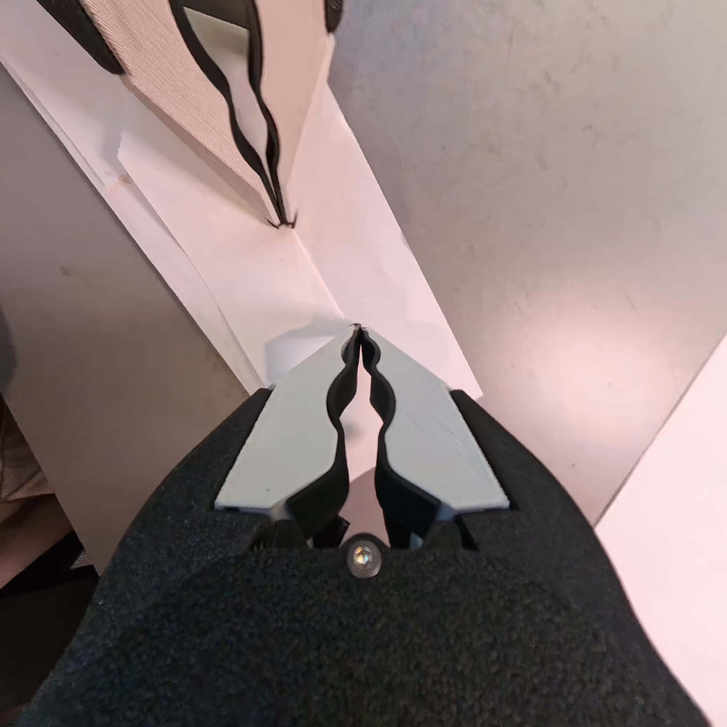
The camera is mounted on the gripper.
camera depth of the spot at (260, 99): 9.4 centimeters
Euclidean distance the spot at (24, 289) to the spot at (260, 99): 13.4 centimeters
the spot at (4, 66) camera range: 11.8 centimeters
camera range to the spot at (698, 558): 22.2 centimeters
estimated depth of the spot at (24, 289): 13.5 centimeters
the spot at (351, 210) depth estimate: 14.5 centimeters
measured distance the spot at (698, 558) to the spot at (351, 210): 33.8 centimeters
